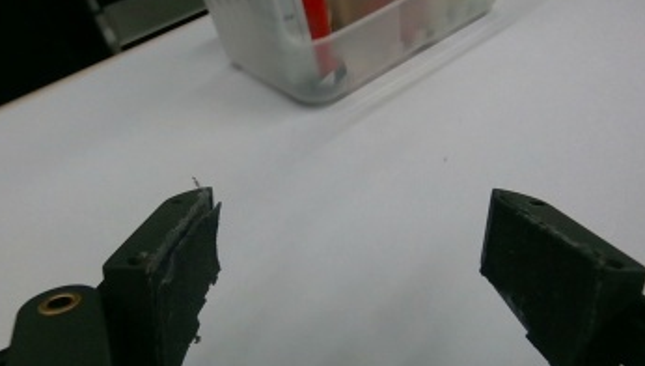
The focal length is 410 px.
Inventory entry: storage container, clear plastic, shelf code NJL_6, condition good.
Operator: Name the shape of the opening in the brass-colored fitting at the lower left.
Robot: Round
Operator: From where this photo was taken, how far away is point (289, 297), in cm? Tell me briefly.
Robot: It's about 18cm away.
Operator: Which is further off, the spot at (312, 6) or point (472, 0)? Tell me briefly.
Robot: It's point (472, 0).
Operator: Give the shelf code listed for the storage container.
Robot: The shelf code listed for the storage container is NJL_6.
Operator: Which one is deeper in the image, point (459, 221) or point (506, 344)? Tell me briefly.
Robot: Point (459, 221) is the more distant one.
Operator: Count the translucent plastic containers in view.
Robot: One container
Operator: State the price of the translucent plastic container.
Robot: I can't tell the container's price from the photo.
Operator: I'm trying to tell which is farther from the camera, the bin at (368, 34) or point (461, 189). Tell me briefly.
Robot: The bin at (368, 34).
